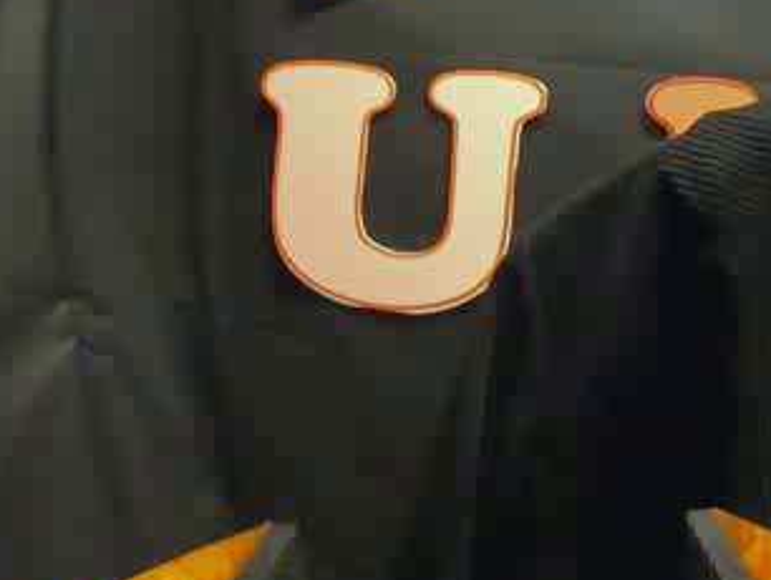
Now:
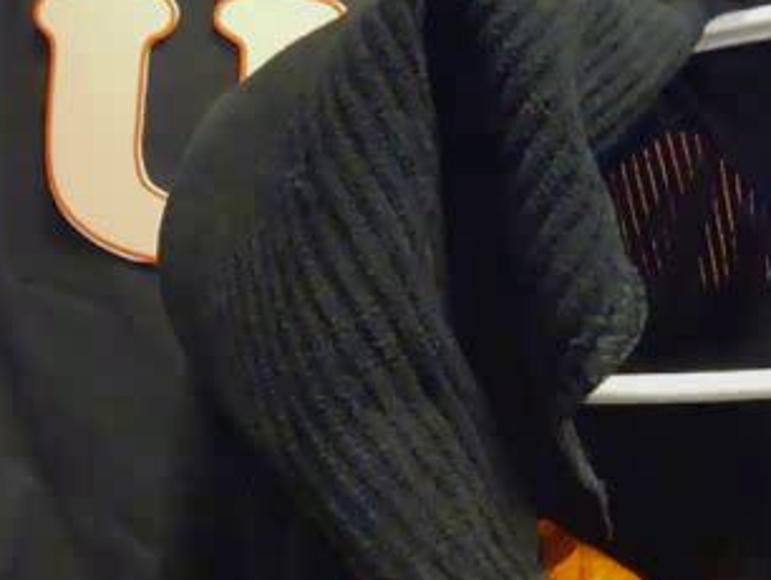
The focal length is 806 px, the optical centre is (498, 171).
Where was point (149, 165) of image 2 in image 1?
[369, 224]
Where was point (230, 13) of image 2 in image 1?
[443, 91]
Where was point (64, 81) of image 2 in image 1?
[288, 147]
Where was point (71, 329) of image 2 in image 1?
[286, 367]
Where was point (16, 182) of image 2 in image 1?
[238, 236]
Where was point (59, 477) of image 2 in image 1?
[257, 496]
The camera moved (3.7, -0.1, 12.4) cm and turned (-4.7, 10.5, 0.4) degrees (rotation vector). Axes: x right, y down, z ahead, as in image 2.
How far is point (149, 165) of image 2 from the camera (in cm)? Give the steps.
Match in image 1: (369, 224)
Lens distortion: too large to triangulate
Depth ≈ 78.4 cm
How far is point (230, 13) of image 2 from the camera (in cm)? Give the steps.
Match in image 1: (443, 91)
Lens distortion: too large to triangulate
Depth ≈ 77.4 cm
